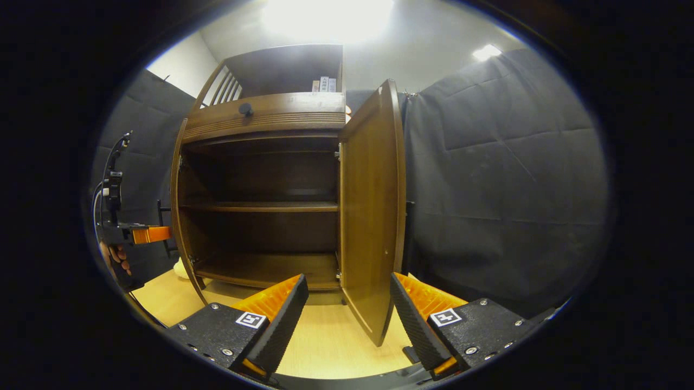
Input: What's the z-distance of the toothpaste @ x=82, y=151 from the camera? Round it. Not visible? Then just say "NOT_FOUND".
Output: NOT_FOUND
Input: Do you have the shoe cabinet in sight? (Y/N)
Output: Y
Input: Estimate the camera's range to the point at x=458, y=245. Round it.
Output: approximately 68 centimeters
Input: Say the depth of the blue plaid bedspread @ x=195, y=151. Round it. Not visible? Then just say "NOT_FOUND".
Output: NOT_FOUND
